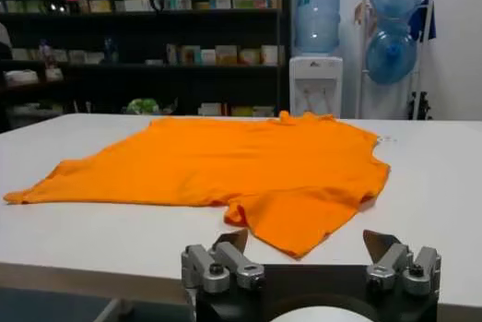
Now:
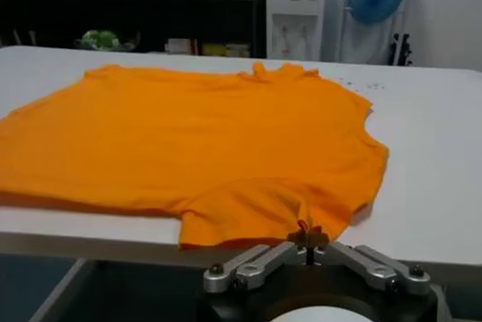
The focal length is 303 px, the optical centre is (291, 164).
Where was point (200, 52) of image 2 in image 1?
[229, 113]
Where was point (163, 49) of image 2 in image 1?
[196, 112]
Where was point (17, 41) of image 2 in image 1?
[76, 110]
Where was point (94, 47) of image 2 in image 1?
[137, 113]
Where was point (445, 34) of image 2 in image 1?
[463, 90]
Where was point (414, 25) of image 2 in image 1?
[431, 83]
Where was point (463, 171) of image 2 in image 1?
[471, 215]
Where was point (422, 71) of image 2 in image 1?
[435, 124]
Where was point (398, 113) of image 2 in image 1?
[408, 163]
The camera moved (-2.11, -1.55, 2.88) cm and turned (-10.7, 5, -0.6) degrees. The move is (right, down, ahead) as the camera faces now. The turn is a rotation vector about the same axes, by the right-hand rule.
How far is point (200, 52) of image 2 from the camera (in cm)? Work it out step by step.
In image 1: (229, 113)
Lens distortion: small
Corrected for the turn = (229, 113) rotated by (10.7, -5, 0.6) degrees = (198, 49)
Shift in y = 49 - 52 = -3 px, too small to triangulate
Depth ≈ 198.2 cm
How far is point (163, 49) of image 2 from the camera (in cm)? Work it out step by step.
In image 1: (196, 112)
Lens distortion: small
Corrected for the turn = (196, 112) rotated by (10.7, -5, 0.6) degrees = (161, 47)
Shift in x = 161 - 163 = -2 px, too small to triangulate
Depth ≈ 204.6 cm
